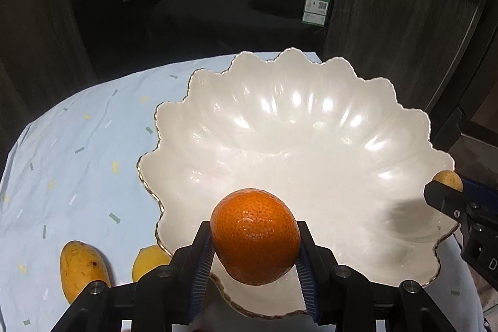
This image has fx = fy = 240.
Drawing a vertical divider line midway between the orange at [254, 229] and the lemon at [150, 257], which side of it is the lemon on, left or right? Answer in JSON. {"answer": "left"}
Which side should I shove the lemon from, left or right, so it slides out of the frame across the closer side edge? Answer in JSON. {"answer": "right"}
